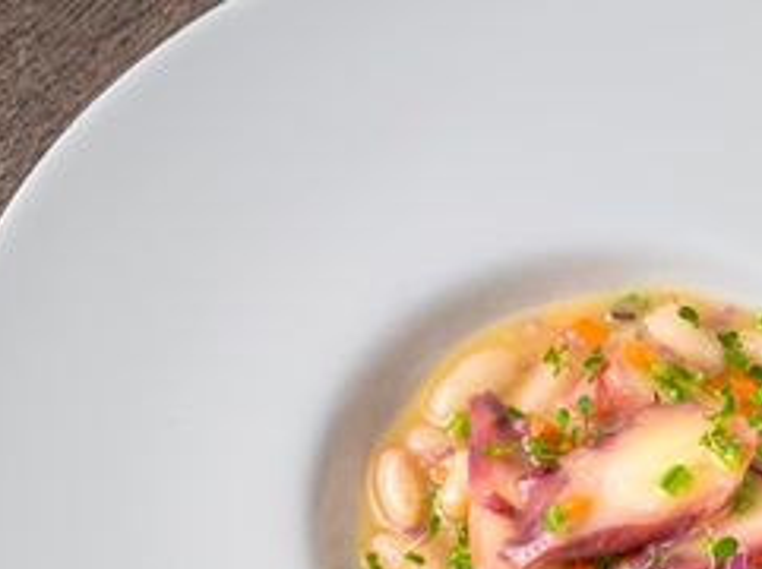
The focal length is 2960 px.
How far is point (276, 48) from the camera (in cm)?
59.1
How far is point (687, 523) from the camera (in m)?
0.568
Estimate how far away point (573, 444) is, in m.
0.588
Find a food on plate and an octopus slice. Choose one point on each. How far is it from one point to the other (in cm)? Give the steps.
Food on plate: at (643, 551), depth ~ 57.4 cm
Octopus slice: at (633, 485), depth ~ 57.0 cm
Gap across the image ~ 1.3 cm
Depth gap = 57.4 - 57.0 = 0.4 cm
Straight-line distance = sqrt(gap across the image**2 + depth gap**2) = sqrt(1.3**2 + 0.4**2) = 1.4 cm
